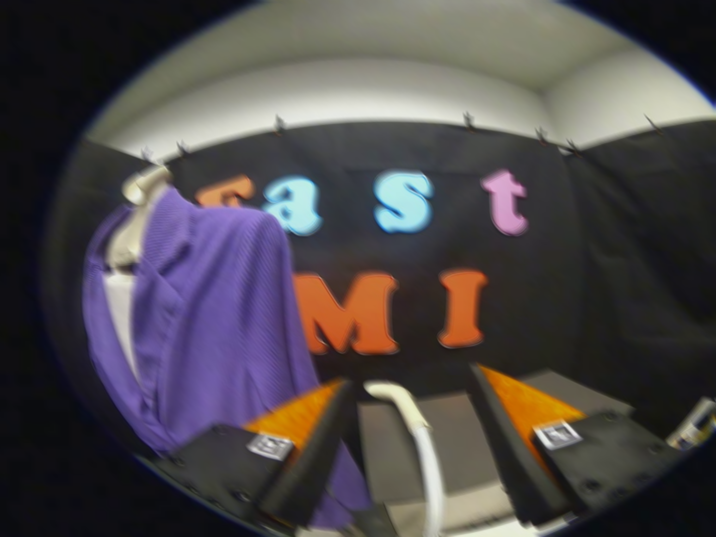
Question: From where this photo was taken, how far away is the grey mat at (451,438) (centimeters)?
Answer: 33cm

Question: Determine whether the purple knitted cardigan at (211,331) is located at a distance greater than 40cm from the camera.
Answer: No

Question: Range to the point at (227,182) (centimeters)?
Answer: 91cm

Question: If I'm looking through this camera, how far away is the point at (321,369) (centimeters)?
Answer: 83cm

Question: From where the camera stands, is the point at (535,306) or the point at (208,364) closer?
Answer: The point at (208,364)

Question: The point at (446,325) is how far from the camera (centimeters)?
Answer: 82cm

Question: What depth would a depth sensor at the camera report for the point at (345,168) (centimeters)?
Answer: 88cm

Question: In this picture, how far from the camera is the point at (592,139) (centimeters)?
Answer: 93cm

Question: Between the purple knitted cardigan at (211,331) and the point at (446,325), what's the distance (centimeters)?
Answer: 78cm

